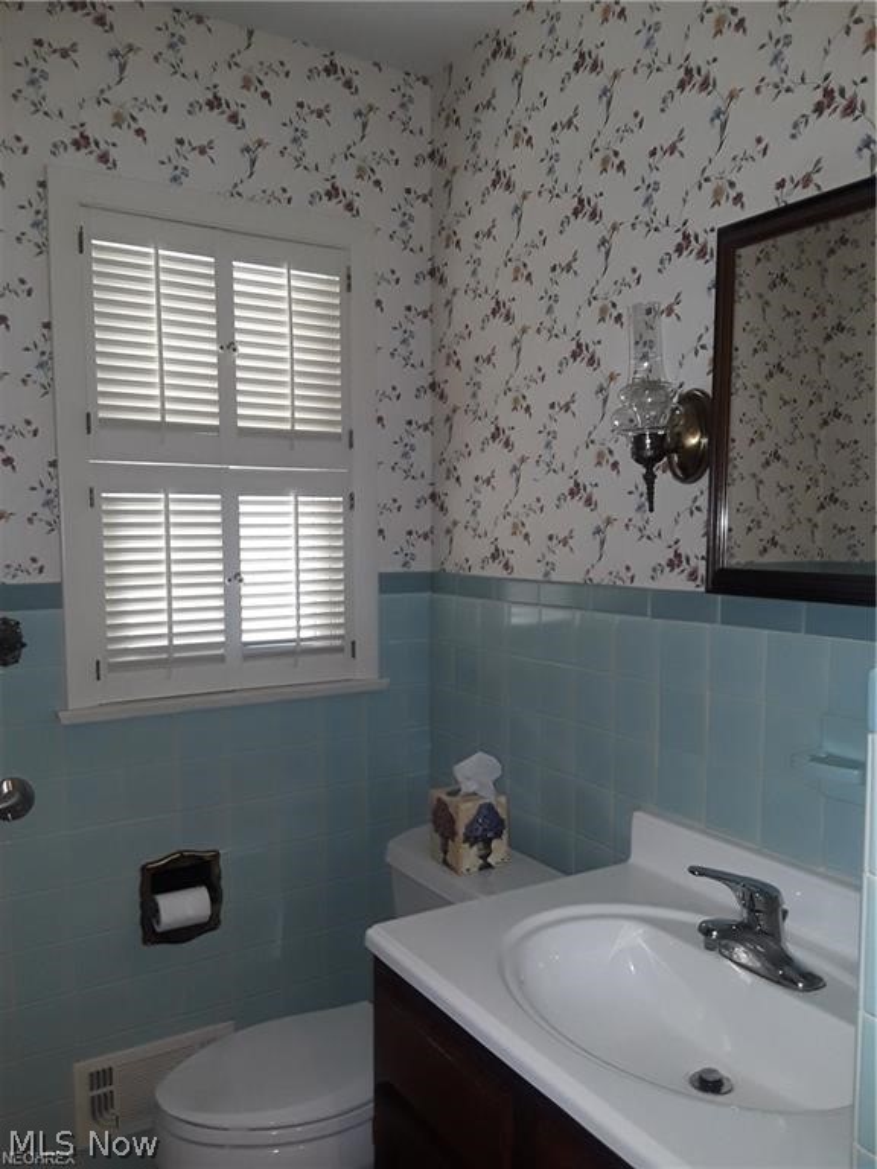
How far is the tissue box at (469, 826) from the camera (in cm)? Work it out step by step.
Opposite edges: (456, 787), (456, 874)
Physical span ≈ 17.6 cm
Apparent span = 874 − 787 = 87 px
Focal length ≈ 950 px
Distance = focal length × physical span ÷ apparent span = 950 × 17.6 ÷ 87 = 192.2 cm
